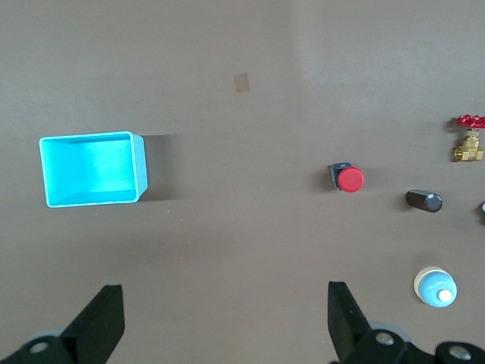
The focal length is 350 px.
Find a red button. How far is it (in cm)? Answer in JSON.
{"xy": [350, 178], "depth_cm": 50.9}
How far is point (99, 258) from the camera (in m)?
0.608
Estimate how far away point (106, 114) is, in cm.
58.4
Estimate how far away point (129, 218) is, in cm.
60.1
